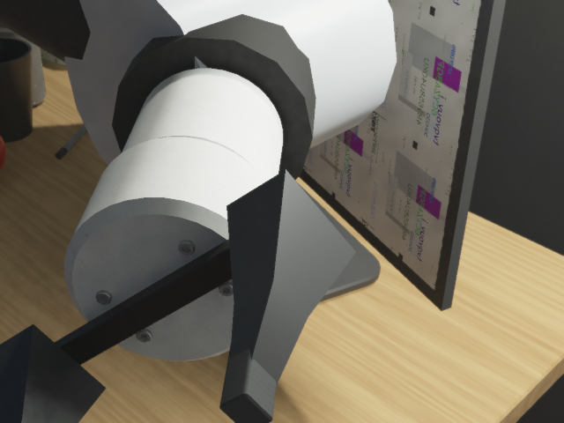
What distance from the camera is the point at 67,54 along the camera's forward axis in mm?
394

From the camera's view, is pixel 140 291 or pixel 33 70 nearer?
pixel 140 291

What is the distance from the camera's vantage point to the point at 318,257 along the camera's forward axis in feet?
0.742

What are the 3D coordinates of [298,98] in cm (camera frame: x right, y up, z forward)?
(0.6, 4.4, 33.6)

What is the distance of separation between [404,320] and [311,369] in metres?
0.100

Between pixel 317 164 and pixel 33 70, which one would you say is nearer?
pixel 317 164

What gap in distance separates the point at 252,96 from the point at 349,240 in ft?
1.577

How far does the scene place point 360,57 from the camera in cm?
39.1

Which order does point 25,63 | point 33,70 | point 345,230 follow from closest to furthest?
point 345,230, point 25,63, point 33,70

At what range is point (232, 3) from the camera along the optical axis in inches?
13.66

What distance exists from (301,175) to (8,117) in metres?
0.414

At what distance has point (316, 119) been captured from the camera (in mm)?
387

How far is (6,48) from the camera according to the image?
0.950 meters

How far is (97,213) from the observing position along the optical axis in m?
0.252

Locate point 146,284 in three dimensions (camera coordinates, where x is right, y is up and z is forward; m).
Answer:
(-0.041, -0.022, 0.261)

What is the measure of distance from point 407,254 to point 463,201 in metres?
0.074

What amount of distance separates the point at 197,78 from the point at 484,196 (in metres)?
0.920

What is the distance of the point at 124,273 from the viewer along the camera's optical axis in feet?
0.851

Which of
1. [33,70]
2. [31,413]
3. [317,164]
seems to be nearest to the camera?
[31,413]

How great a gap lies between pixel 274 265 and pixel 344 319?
0.512 m

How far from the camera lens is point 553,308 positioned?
73.4 cm

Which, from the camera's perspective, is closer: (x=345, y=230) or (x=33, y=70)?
(x=345, y=230)

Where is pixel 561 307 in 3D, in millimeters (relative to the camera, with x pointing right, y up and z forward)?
(240, -82, 736)
